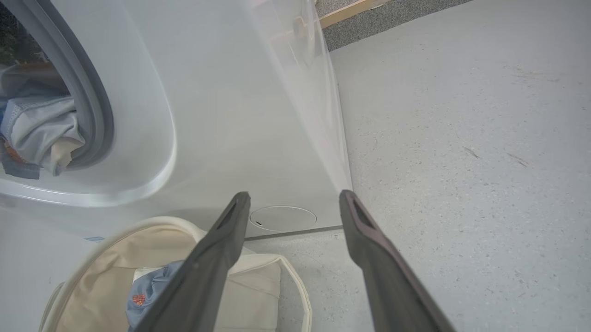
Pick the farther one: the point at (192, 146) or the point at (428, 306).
the point at (192, 146)
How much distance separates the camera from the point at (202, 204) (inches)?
13.6 inches
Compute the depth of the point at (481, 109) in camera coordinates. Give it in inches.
16.9 inches
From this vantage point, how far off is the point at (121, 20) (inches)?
5.8 inches
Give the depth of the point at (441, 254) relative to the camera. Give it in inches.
13.0 inches
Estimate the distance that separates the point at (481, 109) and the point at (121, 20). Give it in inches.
22.0 inches
